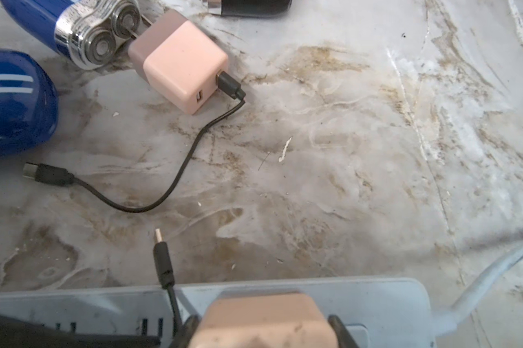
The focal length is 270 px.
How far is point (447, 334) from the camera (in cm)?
16.7
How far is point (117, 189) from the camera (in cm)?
16.2
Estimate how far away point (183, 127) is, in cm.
17.7
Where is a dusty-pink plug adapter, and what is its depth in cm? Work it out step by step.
Pixel: (181, 63)
Opposite edges: (164, 95), (213, 41)
Span in the image = √((213 - 164)² + (95 - 41)²) = 73 px
Physical span ≈ 4.2 cm
Depth = focal length · physical span / span in the image = 270 · 4.2 / 73 = 15.5 cm
